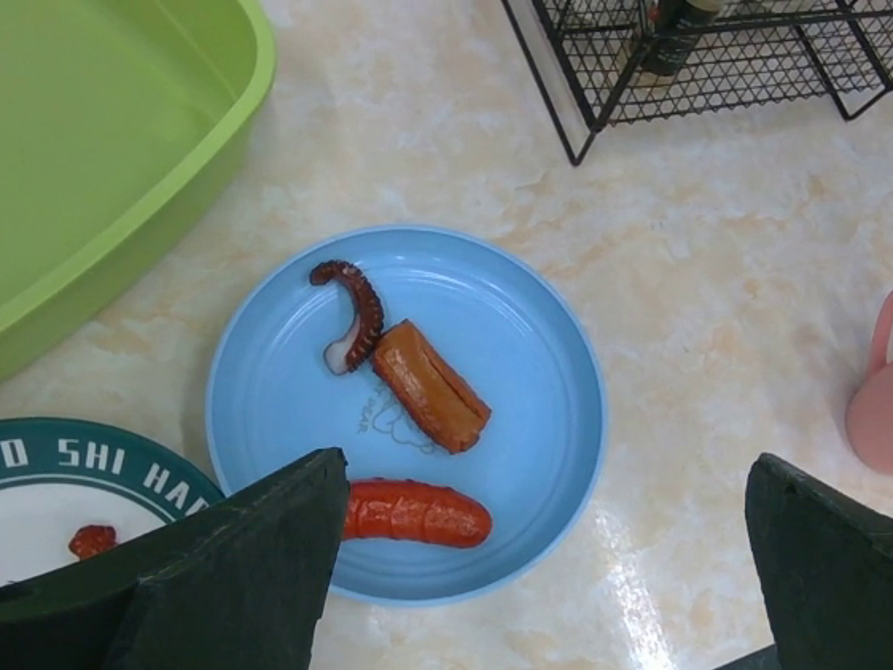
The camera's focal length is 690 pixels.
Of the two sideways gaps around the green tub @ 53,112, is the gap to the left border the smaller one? yes
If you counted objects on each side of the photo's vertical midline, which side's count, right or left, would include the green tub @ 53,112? left
